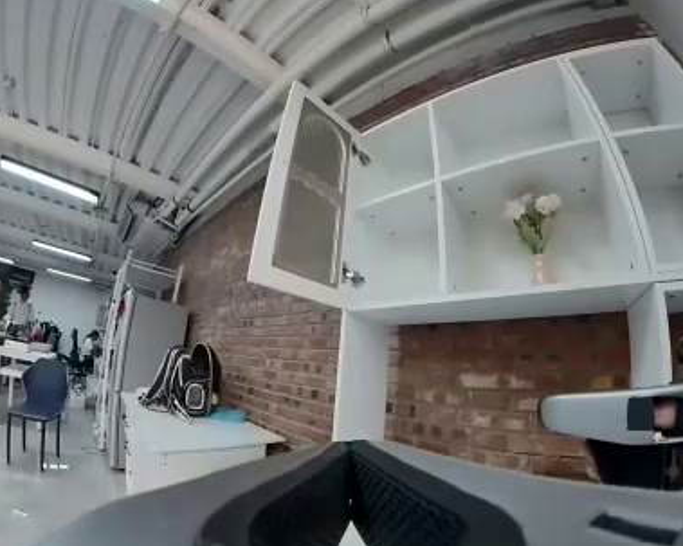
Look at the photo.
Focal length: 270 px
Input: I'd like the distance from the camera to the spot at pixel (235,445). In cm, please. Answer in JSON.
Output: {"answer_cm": 94.8}
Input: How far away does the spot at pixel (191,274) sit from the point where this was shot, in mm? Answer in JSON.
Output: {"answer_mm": 2699}
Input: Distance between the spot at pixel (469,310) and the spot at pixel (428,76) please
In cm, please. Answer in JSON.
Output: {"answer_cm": 131.9}
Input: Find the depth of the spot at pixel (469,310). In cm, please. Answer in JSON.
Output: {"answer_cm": 63.0}
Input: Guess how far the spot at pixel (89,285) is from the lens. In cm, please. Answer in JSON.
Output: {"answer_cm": 337.0}
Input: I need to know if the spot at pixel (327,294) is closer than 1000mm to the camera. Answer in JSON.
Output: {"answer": true}
